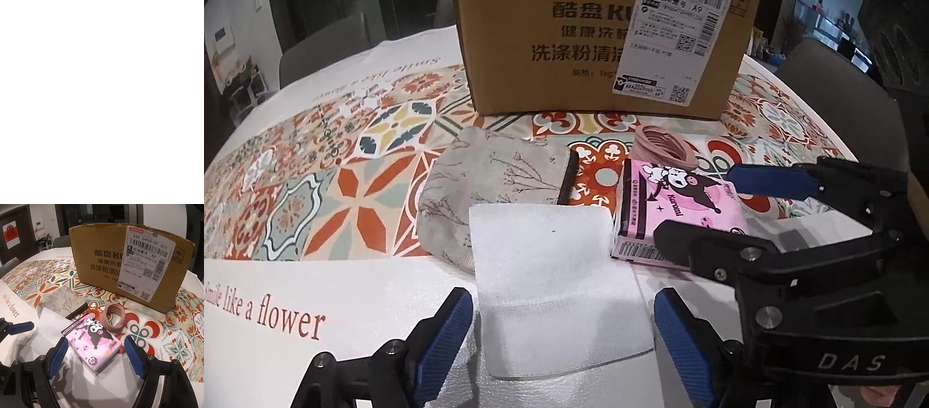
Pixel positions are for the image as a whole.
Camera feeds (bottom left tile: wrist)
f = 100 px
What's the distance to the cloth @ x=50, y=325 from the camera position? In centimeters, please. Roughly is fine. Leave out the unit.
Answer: 15
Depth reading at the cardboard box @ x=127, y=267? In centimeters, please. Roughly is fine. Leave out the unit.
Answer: 15
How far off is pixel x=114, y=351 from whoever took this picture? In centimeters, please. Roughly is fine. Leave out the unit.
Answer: 11
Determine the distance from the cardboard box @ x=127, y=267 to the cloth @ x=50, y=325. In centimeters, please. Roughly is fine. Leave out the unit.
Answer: 17
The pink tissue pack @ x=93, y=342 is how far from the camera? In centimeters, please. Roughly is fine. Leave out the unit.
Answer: 11
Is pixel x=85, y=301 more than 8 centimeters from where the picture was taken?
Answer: Yes.
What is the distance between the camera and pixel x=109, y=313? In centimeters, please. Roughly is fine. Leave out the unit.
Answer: 18
